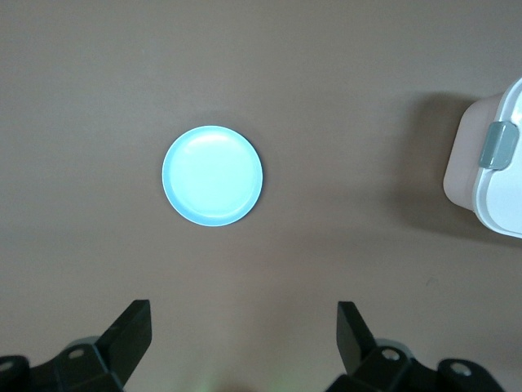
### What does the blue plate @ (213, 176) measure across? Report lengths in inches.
7.4

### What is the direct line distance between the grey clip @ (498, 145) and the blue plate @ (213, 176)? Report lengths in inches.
17.7

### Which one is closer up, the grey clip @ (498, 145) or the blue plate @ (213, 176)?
grey clip

